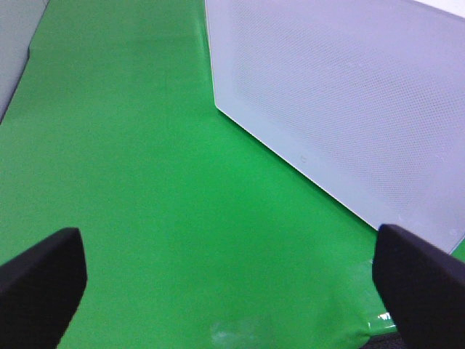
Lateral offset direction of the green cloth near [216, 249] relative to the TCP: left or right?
Left.
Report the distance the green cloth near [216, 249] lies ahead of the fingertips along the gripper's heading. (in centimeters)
Close to 22.9cm.
